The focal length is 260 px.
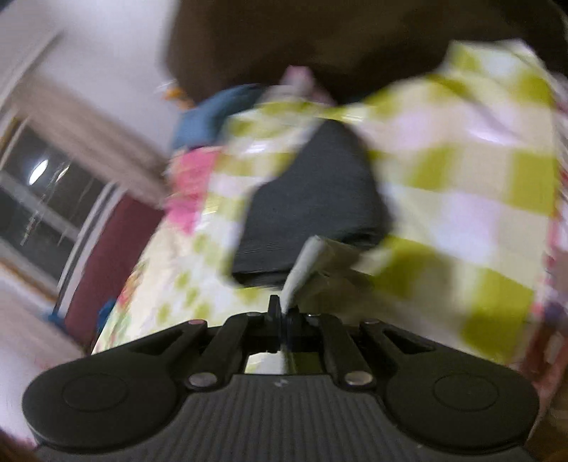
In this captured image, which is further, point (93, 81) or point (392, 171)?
point (93, 81)

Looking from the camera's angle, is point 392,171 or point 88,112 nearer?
point 392,171

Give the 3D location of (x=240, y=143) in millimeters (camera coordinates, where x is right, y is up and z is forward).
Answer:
(-94, 236, 635)

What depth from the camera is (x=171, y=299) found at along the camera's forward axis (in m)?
0.632

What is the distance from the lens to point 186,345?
72 millimetres

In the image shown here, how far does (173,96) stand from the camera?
56.56 inches

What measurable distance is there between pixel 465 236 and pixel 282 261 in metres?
0.190

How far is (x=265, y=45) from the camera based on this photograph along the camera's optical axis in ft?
1.902

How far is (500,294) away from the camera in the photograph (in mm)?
135

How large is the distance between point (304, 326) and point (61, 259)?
2.968 metres

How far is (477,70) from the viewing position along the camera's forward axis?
0.182 metres

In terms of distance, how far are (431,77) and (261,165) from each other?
0.367 m

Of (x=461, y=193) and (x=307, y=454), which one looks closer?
(x=307, y=454)

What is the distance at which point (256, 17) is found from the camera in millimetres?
496

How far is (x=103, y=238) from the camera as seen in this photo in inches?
77.15

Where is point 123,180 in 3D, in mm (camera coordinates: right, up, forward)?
(-1308, 484, 1940)

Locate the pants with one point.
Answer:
[315, 263]

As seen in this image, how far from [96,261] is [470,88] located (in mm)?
2549
